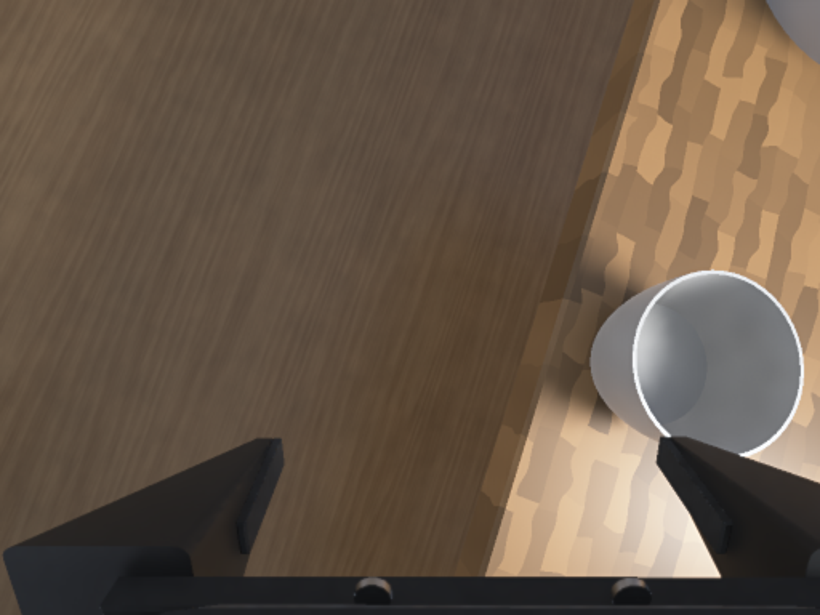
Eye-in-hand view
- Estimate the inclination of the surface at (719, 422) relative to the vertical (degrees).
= 10
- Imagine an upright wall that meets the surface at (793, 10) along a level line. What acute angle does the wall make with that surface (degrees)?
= 3
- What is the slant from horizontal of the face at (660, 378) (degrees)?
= 0
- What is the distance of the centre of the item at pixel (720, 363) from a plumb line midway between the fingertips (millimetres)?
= 99
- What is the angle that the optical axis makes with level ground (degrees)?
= 79
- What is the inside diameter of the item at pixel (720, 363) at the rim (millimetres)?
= 60
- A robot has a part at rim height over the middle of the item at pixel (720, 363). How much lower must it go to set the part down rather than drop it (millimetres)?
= 39
